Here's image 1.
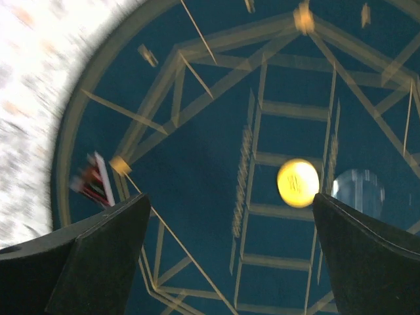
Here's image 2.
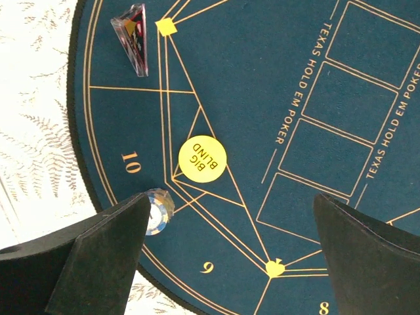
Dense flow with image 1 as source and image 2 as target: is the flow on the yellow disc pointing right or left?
Left.
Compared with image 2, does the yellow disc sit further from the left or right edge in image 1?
Left.
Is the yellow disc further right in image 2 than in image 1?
No.
